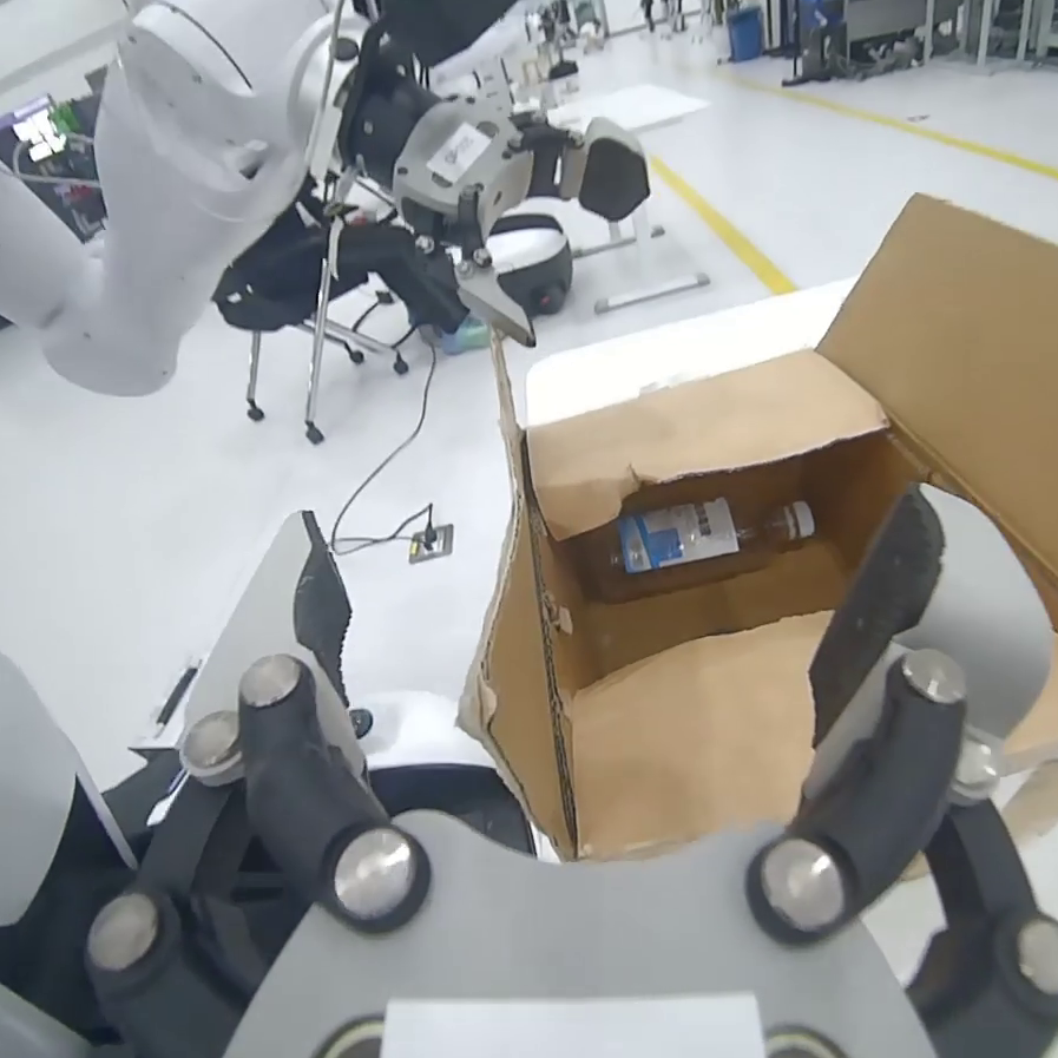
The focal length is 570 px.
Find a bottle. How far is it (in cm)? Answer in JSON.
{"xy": [662, 540], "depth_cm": 45.1}
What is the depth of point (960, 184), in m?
2.405
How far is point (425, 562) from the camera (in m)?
1.461
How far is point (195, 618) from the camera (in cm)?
149.0
